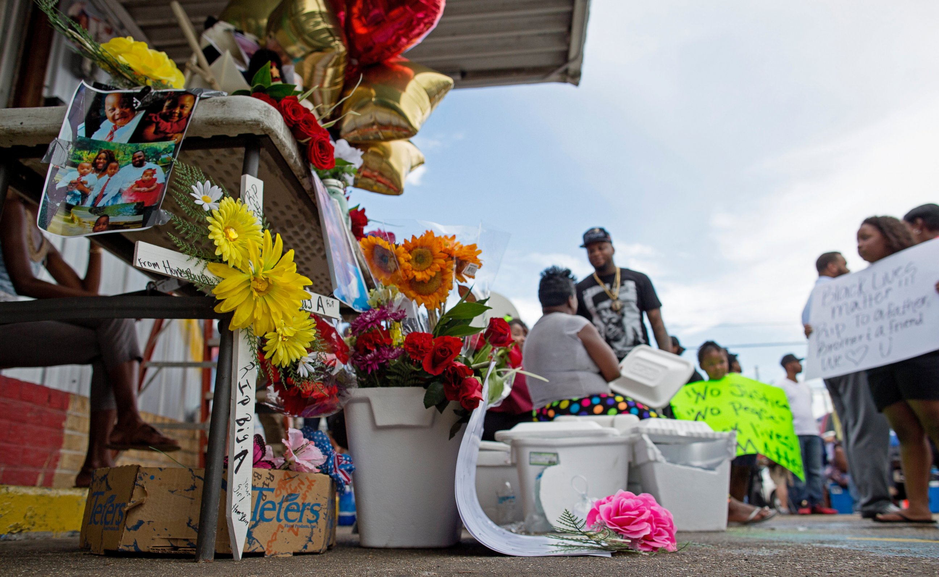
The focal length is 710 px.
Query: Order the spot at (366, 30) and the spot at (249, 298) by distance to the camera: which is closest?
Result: The spot at (249, 298).
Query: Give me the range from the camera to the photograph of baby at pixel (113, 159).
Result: 1.24 meters.
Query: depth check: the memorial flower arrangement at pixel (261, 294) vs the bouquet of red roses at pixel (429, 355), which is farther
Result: The bouquet of red roses.
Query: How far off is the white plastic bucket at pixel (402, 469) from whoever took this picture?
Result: 1.52 meters.
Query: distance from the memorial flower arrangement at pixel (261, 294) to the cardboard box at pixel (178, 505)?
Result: 0.40 meters.
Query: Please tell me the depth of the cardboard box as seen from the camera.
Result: 1.25 meters.
